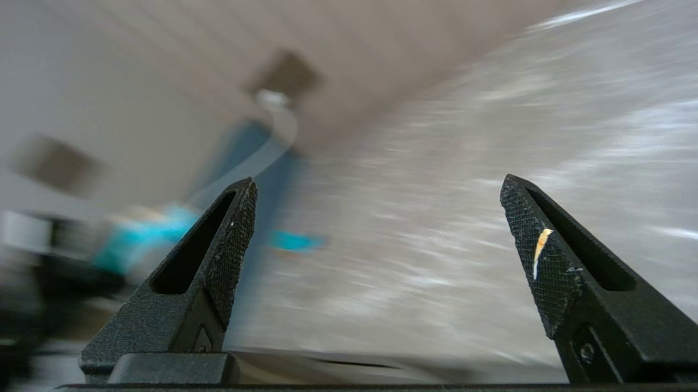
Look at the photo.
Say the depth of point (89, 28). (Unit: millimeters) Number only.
779
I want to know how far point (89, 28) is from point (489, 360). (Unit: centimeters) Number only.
99.6
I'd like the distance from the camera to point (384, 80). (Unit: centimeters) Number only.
70.5
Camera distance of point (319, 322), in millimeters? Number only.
533
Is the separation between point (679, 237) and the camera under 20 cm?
No.
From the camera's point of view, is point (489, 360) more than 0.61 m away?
No.
